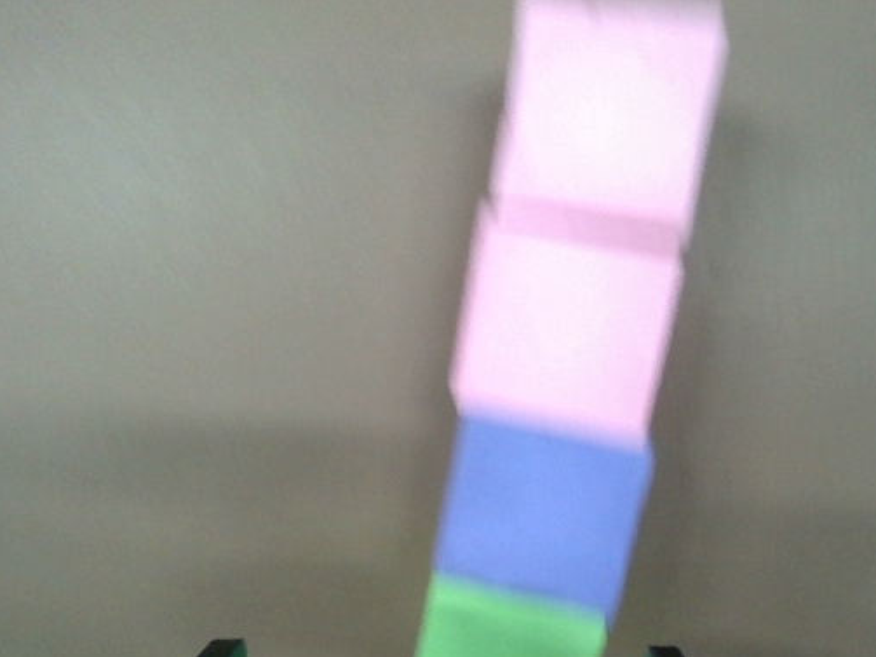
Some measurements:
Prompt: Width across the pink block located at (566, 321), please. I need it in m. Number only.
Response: 0.062

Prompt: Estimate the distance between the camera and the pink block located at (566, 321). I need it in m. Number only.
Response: 0.204

